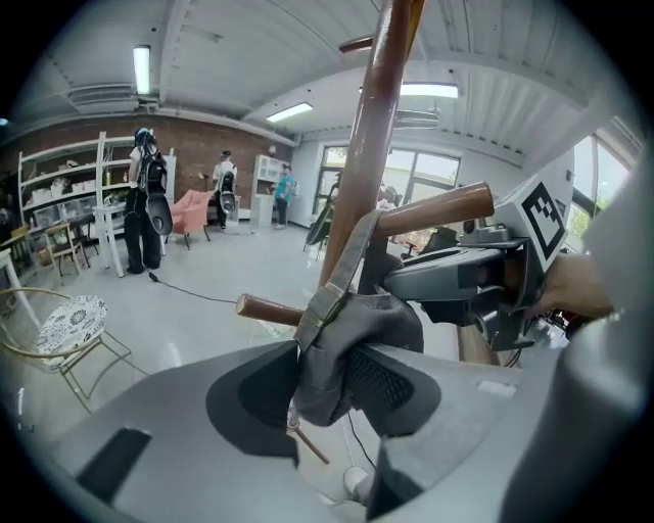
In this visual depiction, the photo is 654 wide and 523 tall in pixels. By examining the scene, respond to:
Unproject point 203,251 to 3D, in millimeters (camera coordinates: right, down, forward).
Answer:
(-1882, -164, 1989)

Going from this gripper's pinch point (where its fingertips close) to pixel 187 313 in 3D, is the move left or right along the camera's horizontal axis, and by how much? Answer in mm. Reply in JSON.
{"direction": "left", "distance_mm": 1167}

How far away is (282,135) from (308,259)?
400.6cm

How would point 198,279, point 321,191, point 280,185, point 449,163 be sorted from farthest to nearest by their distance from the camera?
point 321,191
point 280,185
point 449,163
point 198,279

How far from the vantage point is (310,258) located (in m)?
2.625

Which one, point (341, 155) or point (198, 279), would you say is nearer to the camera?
point (198, 279)

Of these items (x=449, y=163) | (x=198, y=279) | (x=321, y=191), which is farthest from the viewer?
(x=321, y=191)

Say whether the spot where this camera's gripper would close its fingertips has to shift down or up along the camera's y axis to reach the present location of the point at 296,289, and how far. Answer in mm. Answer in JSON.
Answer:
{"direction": "down", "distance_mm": 255}

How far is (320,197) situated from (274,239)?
217.7cm

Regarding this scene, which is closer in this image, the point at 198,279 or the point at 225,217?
the point at 198,279

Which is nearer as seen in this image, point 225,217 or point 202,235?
point 202,235

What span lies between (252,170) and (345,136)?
2.648 meters

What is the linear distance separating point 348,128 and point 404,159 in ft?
5.214

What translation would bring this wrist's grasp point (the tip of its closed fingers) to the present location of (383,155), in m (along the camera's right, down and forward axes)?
(0.040, -0.145, 0.002)

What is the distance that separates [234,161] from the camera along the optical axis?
3227 mm

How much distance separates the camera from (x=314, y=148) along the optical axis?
12.704 ft

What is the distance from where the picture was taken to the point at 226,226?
3.385 metres

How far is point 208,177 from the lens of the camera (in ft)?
9.619

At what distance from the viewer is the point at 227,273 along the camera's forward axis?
166.5 cm

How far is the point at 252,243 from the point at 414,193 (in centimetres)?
357.0

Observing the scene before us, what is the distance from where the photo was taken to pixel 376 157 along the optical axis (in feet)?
0.374

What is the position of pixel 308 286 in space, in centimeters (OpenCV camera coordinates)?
(-22.9, 28.9, 182.5)

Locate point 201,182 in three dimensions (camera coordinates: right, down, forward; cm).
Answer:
(-300.9, -193.0, 285.4)

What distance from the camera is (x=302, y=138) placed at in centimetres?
394.8

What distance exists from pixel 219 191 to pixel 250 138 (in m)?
1.910

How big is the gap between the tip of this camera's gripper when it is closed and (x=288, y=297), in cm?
153.1

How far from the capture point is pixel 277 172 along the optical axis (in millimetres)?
4107
